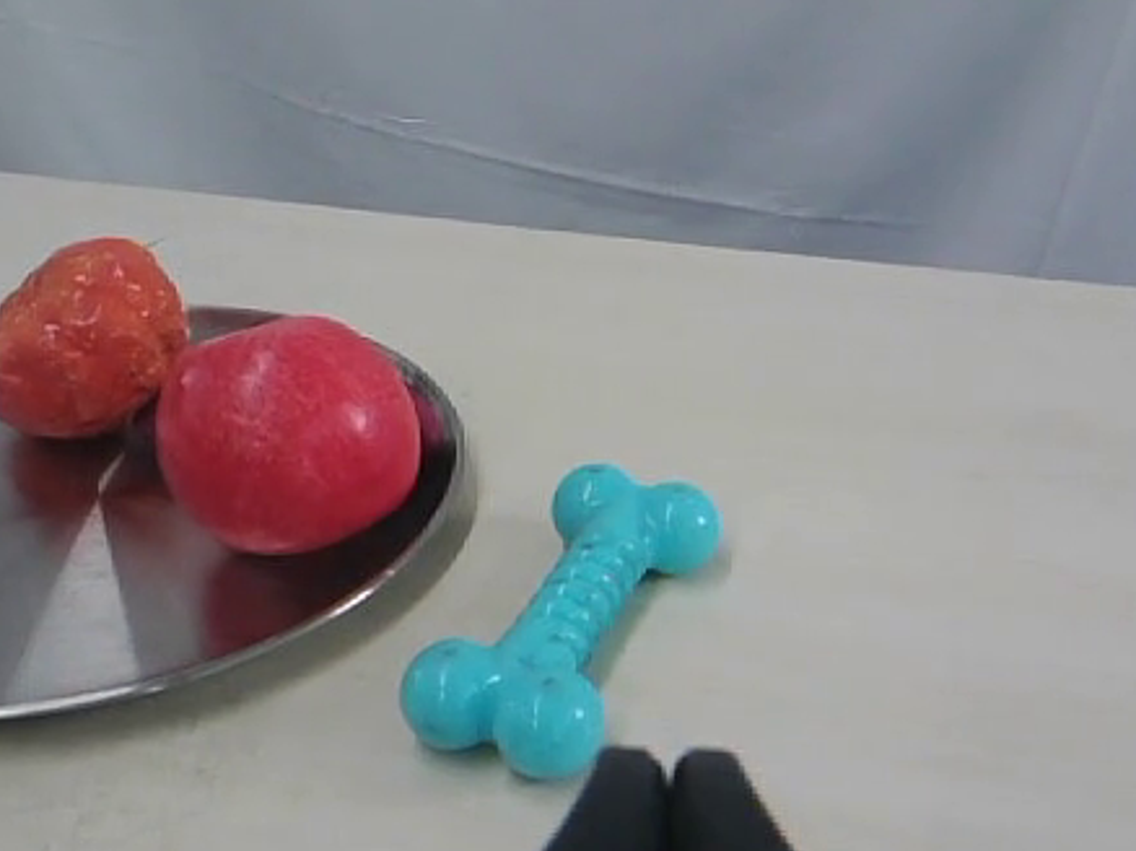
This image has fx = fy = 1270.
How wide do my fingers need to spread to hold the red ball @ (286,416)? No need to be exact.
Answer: Something like 8 cm.
